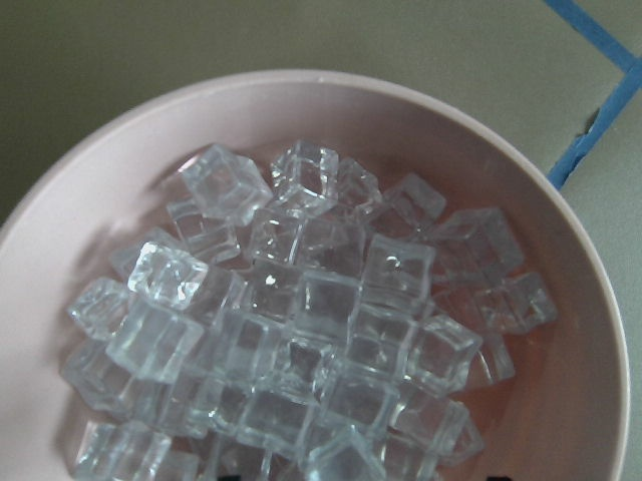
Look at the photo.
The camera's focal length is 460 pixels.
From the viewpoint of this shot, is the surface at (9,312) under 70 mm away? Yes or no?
No

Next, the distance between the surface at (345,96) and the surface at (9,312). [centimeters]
12.3 cm

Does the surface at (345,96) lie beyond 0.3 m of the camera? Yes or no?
No

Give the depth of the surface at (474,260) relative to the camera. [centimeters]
17.4 cm

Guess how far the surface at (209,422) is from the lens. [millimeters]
171 mm

